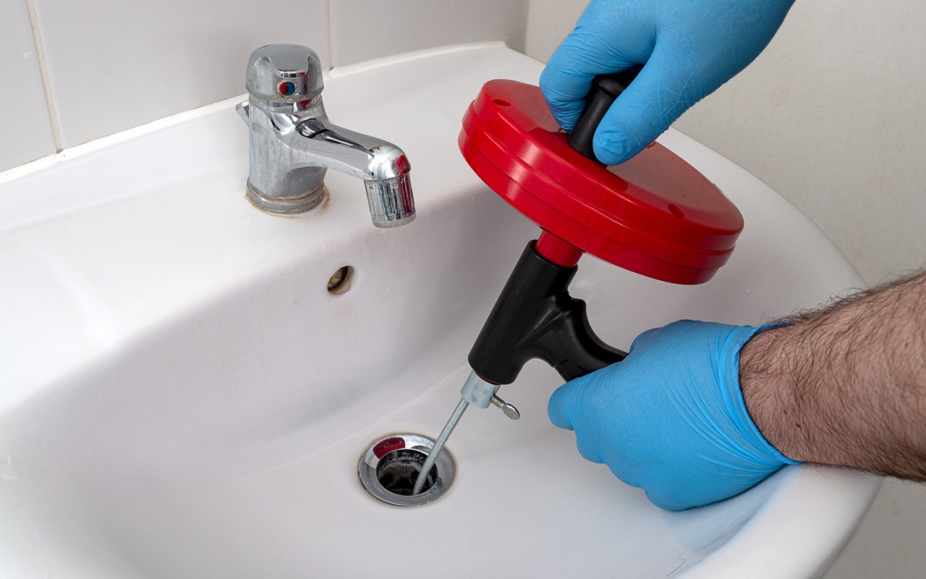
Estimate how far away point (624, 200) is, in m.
0.441
